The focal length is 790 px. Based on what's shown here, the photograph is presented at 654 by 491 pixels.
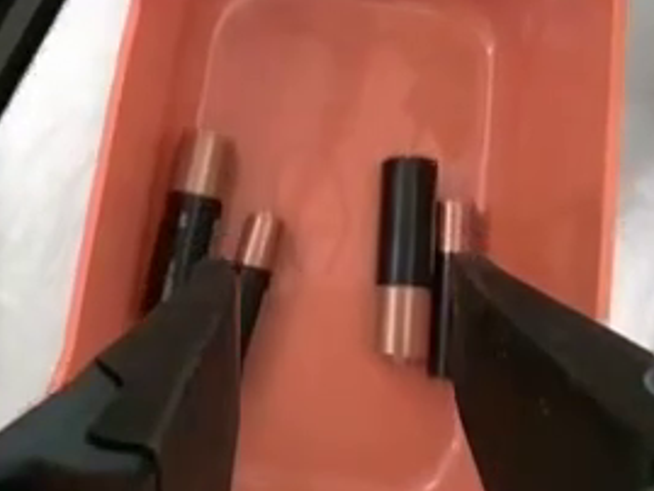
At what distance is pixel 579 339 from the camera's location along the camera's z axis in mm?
83

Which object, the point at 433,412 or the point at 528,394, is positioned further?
the point at 433,412

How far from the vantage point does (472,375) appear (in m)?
0.098

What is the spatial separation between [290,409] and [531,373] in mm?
123

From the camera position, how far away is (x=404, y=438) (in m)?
0.198

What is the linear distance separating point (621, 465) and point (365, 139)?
0.490 ft

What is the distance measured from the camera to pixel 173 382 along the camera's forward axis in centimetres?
7.0

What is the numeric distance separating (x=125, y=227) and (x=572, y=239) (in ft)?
0.322

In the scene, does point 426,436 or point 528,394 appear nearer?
point 528,394

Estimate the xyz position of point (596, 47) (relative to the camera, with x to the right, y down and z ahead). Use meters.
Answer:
(0.055, -0.041, 0.164)

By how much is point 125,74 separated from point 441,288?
0.089 metres

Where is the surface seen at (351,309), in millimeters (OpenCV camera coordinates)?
(6, 16, 203)

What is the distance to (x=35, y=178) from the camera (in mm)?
210

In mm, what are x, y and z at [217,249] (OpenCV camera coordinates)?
(-28, 1, 201)

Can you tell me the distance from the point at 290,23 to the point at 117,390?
161 mm

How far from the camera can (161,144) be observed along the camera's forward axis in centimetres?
19.6

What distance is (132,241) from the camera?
187mm

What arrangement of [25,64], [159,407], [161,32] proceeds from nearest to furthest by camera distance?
1. [159,407]
2. [161,32]
3. [25,64]

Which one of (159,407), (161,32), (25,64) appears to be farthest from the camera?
(25,64)

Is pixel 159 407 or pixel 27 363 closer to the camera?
pixel 159 407

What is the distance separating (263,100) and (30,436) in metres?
0.158

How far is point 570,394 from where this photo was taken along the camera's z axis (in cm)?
7.5

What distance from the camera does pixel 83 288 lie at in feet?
0.546
